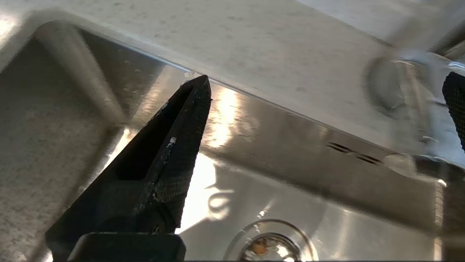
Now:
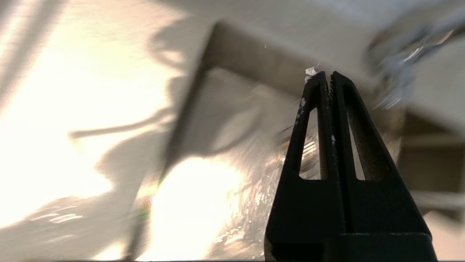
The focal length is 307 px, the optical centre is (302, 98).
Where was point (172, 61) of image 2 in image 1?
out of view
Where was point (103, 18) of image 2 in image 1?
out of view
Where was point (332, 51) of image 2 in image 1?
[289, 71]
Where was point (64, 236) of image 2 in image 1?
out of view
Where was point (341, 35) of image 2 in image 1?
[306, 42]
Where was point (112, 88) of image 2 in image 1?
out of view
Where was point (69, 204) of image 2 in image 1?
out of view
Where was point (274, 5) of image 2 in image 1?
out of view
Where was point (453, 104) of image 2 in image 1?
out of view
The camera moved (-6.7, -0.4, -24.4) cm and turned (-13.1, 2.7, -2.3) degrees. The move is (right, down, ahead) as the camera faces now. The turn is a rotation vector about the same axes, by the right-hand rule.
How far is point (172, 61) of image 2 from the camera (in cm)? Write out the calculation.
Same point in image 1: out of view, so can't triangulate
Depth by eye ≈ 37.0 cm
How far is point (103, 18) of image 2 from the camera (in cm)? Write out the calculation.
Same point in image 1: out of view, so can't triangulate
Depth by eye ≈ 34.1 cm
